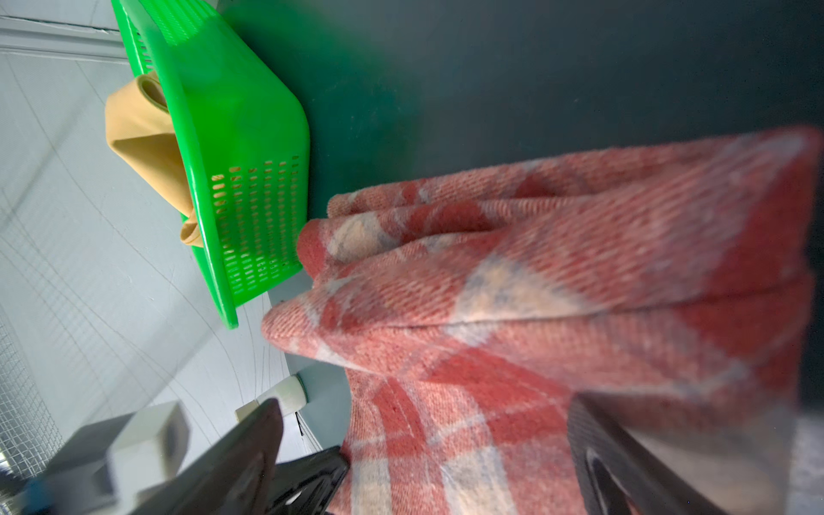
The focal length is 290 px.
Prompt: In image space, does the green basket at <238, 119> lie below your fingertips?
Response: No.

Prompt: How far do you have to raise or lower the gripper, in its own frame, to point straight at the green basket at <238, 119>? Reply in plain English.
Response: For the arm to point straight at the green basket at <238, 119>, its up/down shift in the gripper's own frame is 2.9 in up.

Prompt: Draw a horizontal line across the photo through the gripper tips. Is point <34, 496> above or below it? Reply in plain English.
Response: In the photo, point <34, 496> is below the gripper tips.

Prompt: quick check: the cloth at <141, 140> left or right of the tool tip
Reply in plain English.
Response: To reach the cloth at <141, 140>, the hand has to go left.

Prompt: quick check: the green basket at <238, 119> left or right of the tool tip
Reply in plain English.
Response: To reach the green basket at <238, 119>, the hand has to go left.

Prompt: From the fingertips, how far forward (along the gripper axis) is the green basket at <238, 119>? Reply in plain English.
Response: The remaining forward travel before the fingers are even with the green basket at <238, 119> is 6.5 in.

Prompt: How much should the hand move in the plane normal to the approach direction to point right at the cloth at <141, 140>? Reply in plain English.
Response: Aligning the claw with the cloth at <141, 140> in the tool frame takes 7.7 in left and 2.4 in up.

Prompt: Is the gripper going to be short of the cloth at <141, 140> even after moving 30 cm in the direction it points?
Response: no

